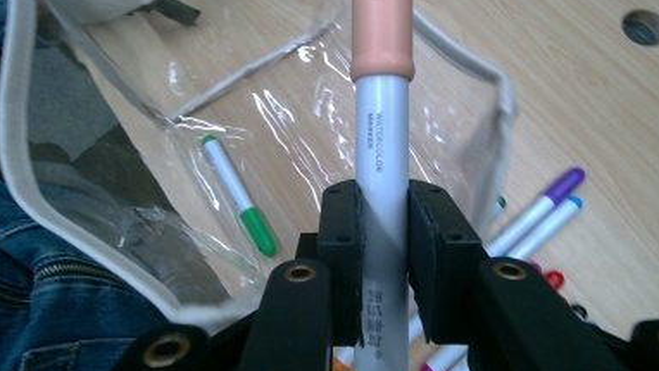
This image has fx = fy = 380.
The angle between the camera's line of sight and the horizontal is 72 degrees.
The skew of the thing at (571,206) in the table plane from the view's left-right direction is 37 degrees.
